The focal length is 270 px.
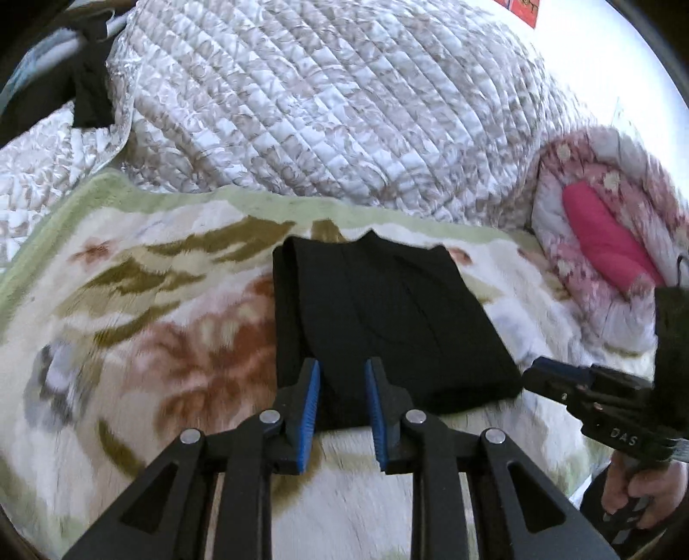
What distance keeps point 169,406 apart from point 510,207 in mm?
675

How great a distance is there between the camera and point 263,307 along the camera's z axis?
0.228 m

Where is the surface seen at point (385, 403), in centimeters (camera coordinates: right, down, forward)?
(1.5, 3.7, 8.5)

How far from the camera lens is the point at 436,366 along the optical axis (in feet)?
0.579

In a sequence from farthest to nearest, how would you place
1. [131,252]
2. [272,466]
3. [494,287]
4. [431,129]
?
1. [431,129]
2. [494,287]
3. [131,252]
4. [272,466]

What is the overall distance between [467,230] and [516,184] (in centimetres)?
17.6

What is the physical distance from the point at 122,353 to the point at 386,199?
0.431 metres

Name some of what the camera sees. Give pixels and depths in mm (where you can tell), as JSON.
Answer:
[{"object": "pink cushion", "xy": [603, 249]}, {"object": "floral blanket", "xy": [141, 345], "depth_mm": 166}]

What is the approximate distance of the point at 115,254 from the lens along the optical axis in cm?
18.9

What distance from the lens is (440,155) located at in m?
0.382

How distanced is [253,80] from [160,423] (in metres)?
0.444

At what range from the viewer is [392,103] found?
1.130 ft

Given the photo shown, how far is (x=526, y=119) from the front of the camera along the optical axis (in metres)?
0.340

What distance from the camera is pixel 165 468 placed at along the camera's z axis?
48 mm

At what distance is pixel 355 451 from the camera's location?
0.157 meters

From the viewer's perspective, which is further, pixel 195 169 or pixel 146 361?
pixel 195 169

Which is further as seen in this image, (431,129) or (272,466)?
(431,129)

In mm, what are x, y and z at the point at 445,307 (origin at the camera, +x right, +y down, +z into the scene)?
(98, 11, 233)
